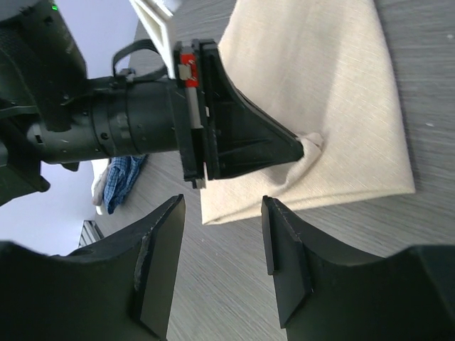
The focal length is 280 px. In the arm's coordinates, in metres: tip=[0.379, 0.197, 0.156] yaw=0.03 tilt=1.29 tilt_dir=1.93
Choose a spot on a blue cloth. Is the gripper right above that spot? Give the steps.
Blue cloth: pixel (125, 167)
Where the gripper would land: (343, 219)
Gap right in the image ≈ -0.397 m
Gap up in the image ≈ 0.120 m
Image right, in the arm's axes = (cos(yaw), sin(yaw)) = (cos(0.03), sin(0.03)) = (1.000, 0.030)
Image up, in the arm's axes = (-sin(yaw), cos(yaw)) = (-0.030, 1.000)
Move = gap right × image right + gap up × image up = -0.397 × (1.000, 0.030) + 0.120 × (-0.030, 1.000) = (-0.401, 0.108) m
New position = tip + move = (0.379, 0.197) + (-0.401, 0.108) = (-0.022, 0.305) m
Length of the move = √((-0.401)² + 0.108²) = 0.415 m
Lined up (within 0.02 m)? 0.415 ≥ 0.02, so no
